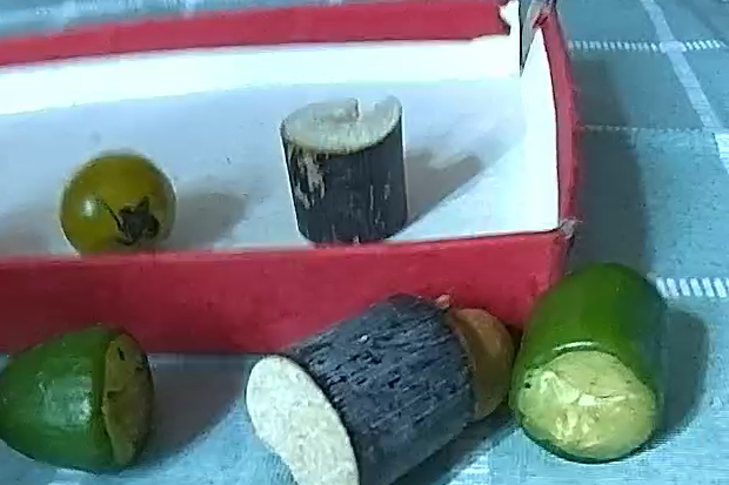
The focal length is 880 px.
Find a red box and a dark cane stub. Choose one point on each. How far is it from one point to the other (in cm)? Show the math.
Red box: pixel (74, 297), depth ~ 20.6 cm
Dark cane stub: pixel (345, 170), depth ~ 23.8 cm
Gap in the image plane ~ 7.4 cm
Depth gap = 23.8 - 20.6 = 3.2 cm
Straight-line distance = sqrt(gap in the image plane**2 + depth gap**2) = sqrt(7.4**2 + 3.2**2) = 8.1 cm
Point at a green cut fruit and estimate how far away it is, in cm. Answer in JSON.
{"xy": [74, 399], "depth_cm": 17.2}
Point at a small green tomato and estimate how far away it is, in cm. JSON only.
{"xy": [118, 200], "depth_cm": 23.8}
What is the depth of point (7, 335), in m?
0.218
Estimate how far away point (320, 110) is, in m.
0.254
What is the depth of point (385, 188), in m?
0.247
